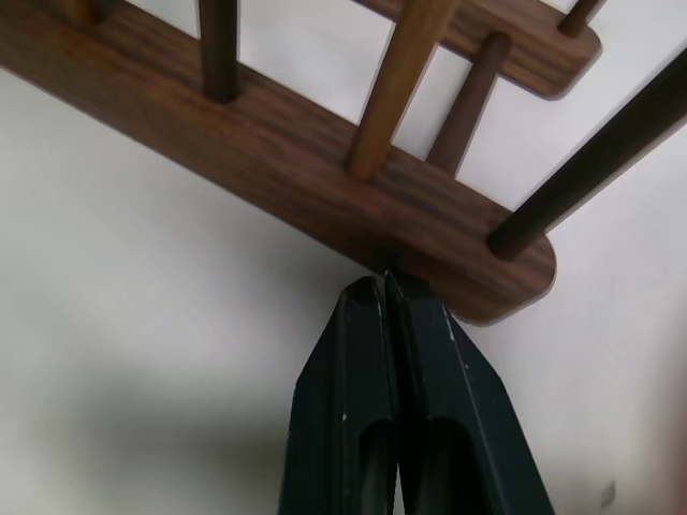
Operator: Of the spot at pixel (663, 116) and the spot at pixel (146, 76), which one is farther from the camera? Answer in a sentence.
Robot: My answer is the spot at pixel (146, 76).
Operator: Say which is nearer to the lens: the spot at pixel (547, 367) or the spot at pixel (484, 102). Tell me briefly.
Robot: Closer: the spot at pixel (547, 367)
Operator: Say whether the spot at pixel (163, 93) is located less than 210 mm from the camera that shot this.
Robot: yes
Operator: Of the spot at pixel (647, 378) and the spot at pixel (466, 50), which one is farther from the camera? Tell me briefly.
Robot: Farther: the spot at pixel (466, 50)
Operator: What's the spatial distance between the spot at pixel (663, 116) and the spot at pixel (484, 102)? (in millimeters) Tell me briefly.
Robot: Best guess: 86 mm.
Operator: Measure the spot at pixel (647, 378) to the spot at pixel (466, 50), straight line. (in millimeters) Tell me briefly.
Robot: Roughly 129 mm in a straight line.
